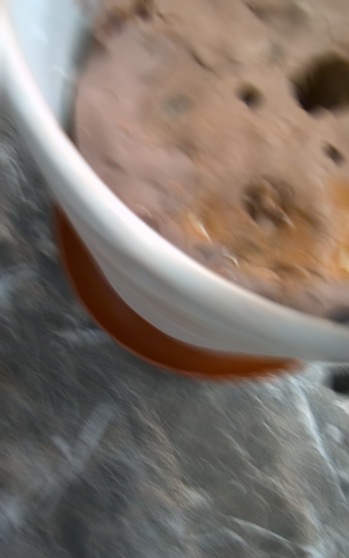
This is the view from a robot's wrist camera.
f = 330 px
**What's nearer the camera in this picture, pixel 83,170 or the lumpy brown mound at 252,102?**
pixel 83,170

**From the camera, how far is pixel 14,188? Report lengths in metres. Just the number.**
0.256

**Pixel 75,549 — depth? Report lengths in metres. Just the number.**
0.198

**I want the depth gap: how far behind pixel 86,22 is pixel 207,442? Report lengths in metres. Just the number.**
0.094

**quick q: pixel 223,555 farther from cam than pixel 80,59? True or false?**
True.

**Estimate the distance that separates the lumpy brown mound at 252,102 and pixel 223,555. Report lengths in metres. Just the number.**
0.268

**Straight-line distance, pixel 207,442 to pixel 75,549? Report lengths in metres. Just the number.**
0.119

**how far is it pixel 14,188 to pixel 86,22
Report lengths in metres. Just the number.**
0.153

